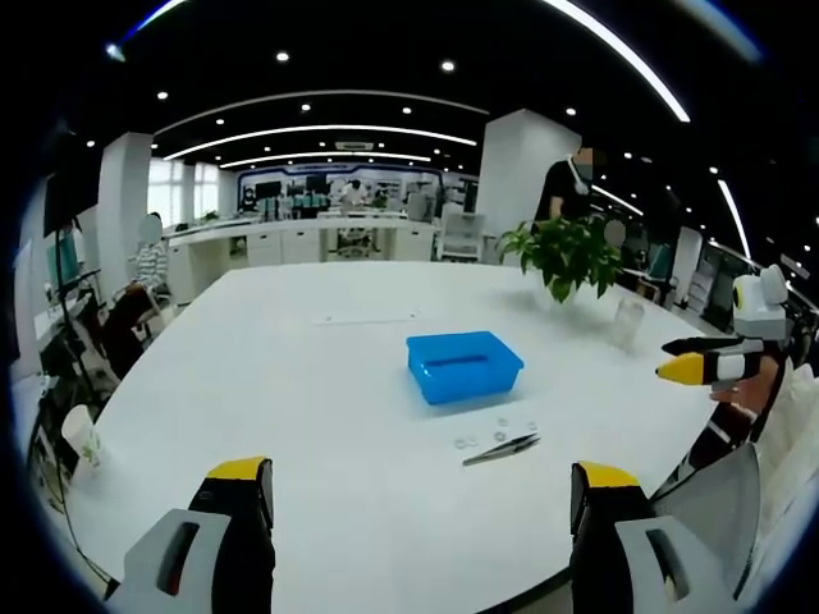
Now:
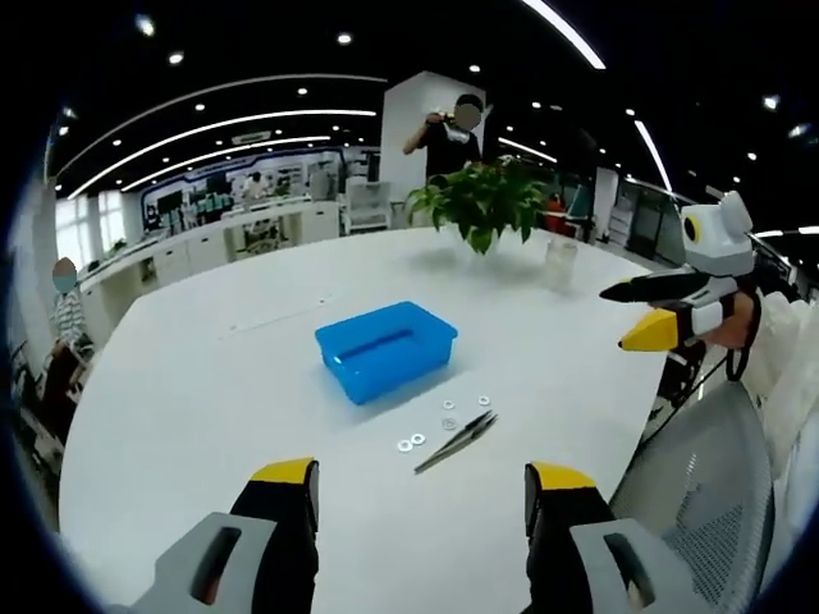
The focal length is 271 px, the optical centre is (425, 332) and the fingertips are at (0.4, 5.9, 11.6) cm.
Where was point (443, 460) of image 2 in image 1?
[487, 461]
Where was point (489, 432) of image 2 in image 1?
[530, 450]
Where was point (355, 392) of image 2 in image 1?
[430, 395]
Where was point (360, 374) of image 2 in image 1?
[437, 381]
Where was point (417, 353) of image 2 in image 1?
[487, 375]
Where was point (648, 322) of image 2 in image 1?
[681, 359]
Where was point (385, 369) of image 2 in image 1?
[460, 380]
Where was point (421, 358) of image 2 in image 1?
[490, 380]
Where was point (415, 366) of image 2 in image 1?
[483, 385]
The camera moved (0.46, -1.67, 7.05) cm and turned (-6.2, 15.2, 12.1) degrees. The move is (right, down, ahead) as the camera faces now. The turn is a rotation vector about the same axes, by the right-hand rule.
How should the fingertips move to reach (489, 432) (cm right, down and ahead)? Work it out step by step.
Match in image 1: (530, 450)
Lens distortion: too large to triangulate
Depth by eye ≈ 28.7 cm
Right of the camera ≈ 7.3 cm
Down from the camera ≈ 11.4 cm
From the fingertips = (right, down, depth) - fingertips = (7.3, 11.4, 28.7) - (0.4, 5.9, 11.6) = (6.9, 5.5, 17.1) cm
If I closed now, would that point be between the fingertips? no
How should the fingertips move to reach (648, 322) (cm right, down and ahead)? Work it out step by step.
Match in image 1: (681, 359)
Lens distortion: too large to triangulate
Depth by eye ≈ 14.1 cm
Right of the camera ≈ 15.4 cm
Down from the camera ≈ -0.7 cm
From the fingertips = (right, down, depth) - fingertips = (15.4, -0.7, 14.1) - (0.4, 5.9, 11.6) = (15.0, -6.6, 2.5) cm
If I closed now, would that point be between the fingertips? no
